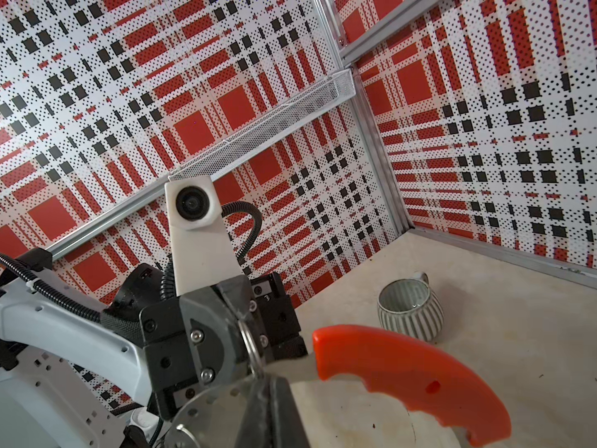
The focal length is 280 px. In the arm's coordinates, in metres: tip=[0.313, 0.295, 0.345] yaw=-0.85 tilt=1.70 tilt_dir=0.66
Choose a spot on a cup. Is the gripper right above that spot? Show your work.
Cup: at (402, 316)
Going straight down, the gripper lands: below the image
Gap right in the image ≈ 0.124 m
Gap up in the image ≈ 0.313 m
Image right, in the arm's axes = (cos(yaw), sin(yaw)) = (cos(-0.85), sin(-0.85)) = (0.660, -0.751)
Image up, in the arm's axes = (-sin(yaw), cos(yaw)) = (0.751, 0.660)
Move = gap right * image right + gap up * image up = 0.124 * (0.660, -0.751) + 0.313 * (0.751, 0.660) = (0.317, 0.113) m
New position = tip + move = (0.313, 0.295) + (0.317, 0.113) = (0.630, 0.408) m
Length of the move = sqrt(0.317^2 + 0.113^2) = 0.337 m
Lined up (within 0.02 m)? 0.337 >= 0.02, so no
